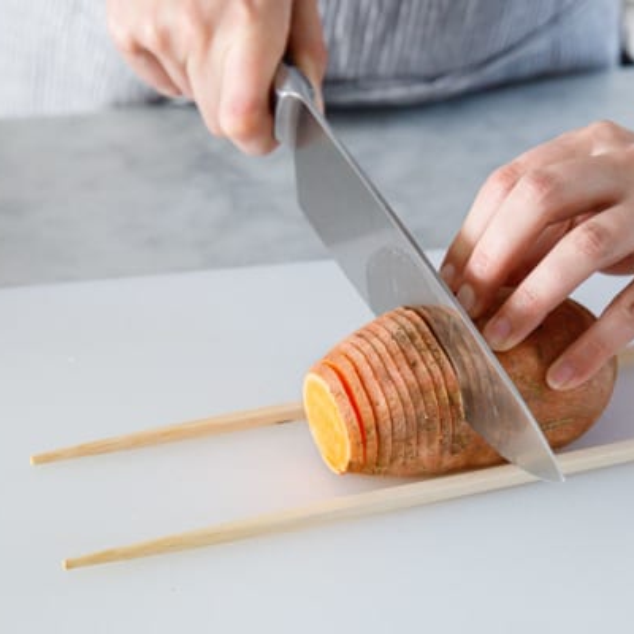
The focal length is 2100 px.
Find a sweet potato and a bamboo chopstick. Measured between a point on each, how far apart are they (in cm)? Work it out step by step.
Sweet potato: pixel (423, 395), depth ~ 64.8 cm
Bamboo chopstick: pixel (449, 484), depth ~ 65.2 cm
Difference across the image ~ 2.9 cm
Depth difference = 65.2 - 64.8 = 0.4 cm
Total distance = sqrt(difference across the image**2 + depth difference**2) = sqrt(2.9**2 + 0.4**2) = 2.9 cm
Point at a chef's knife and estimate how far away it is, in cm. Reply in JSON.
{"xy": [398, 271], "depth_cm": 67.2}
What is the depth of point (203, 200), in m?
0.872
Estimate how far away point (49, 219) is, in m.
0.848
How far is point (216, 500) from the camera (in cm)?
65.2
